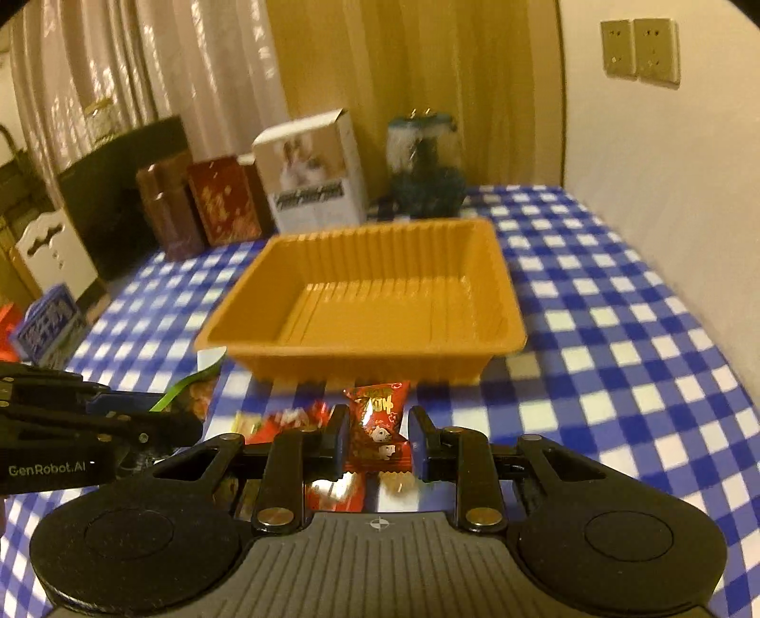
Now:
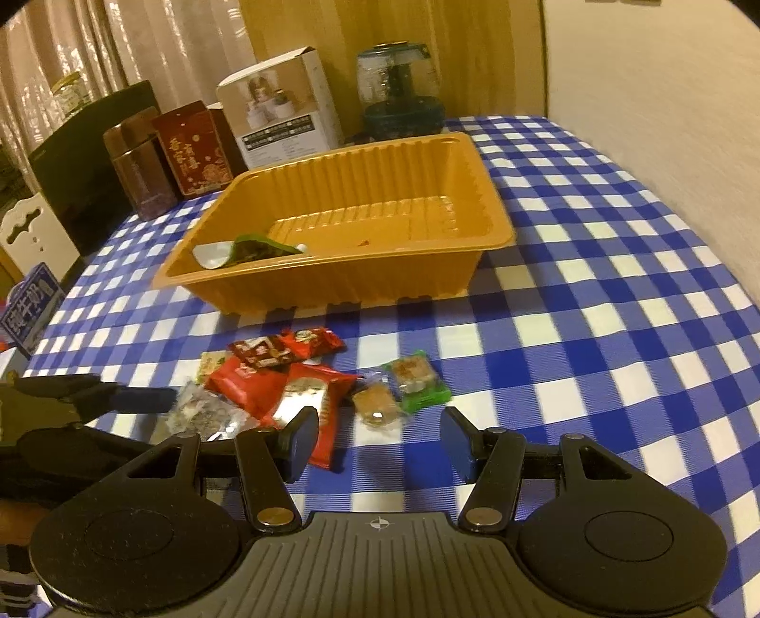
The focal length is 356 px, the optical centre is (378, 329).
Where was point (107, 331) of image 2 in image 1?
[137, 375]
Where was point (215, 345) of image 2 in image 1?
[249, 407]
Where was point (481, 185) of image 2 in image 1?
[500, 281]
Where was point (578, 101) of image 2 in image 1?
[593, 175]
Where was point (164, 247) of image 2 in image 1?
[193, 297]
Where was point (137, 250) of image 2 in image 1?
[165, 295]
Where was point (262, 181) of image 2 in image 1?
[294, 249]
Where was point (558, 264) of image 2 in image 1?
[563, 353]
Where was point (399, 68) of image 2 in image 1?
[427, 141]
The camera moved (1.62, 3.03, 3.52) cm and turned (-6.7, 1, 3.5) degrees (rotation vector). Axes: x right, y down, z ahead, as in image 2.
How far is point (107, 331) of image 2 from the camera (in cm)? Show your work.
Same point in image 1: (137, 375)
Lens distortion: too large to triangulate
Depth ~ 32.4 cm
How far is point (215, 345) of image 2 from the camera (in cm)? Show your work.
Same point in image 1: (249, 407)
Lens distortion: too large to triangulate
Depth ~ 27.7 cm
